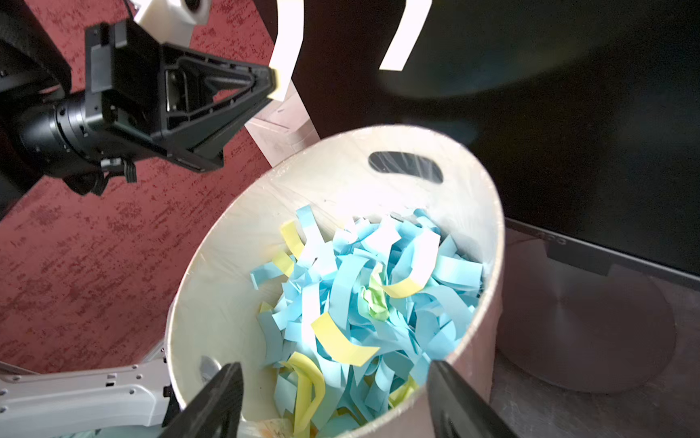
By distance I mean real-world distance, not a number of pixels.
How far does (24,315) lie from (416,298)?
2.405 ft

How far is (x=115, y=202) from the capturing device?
1.711 feet

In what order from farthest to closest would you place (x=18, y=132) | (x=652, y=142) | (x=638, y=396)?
(x=638, y=396) > (x=18, y=132) > (x=652, y=142)

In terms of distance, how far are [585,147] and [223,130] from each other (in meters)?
0.255

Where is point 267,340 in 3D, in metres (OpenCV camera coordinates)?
(-0.092, 0.125, 0.291)

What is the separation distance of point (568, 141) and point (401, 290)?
0.154 metres

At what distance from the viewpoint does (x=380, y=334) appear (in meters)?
0.225

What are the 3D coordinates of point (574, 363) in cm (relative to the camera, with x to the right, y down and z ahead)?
(26.2, 15.8, 33.4)

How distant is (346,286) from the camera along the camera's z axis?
0.250m

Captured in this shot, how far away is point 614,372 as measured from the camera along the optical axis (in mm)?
318

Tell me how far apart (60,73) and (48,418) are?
1.065 ft

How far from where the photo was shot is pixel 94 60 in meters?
0.163

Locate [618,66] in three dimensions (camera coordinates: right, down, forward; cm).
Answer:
(14.3, -7.5, 15.7)

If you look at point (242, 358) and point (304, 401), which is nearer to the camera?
point (304, 401)

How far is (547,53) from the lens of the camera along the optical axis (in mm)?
171

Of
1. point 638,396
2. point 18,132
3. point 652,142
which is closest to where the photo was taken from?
point 652,142

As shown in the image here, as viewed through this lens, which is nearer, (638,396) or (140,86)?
(140,86)

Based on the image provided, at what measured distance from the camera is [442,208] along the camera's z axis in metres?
0.277

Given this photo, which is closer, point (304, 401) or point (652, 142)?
point (652, 142)

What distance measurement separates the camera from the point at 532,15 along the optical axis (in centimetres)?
16.4

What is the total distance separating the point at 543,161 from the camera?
221 millimetres

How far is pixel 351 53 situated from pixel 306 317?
0.795 feet

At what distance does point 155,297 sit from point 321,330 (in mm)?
604
